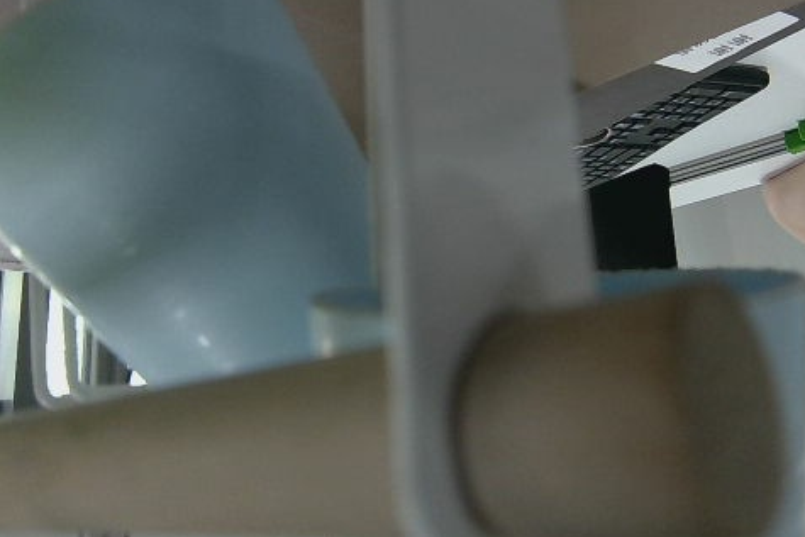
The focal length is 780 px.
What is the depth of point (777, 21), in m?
0.457
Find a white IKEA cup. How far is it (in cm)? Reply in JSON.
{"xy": [149, 138], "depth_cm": 13.3}
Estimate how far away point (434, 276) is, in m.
0.054
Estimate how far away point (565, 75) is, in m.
0.062
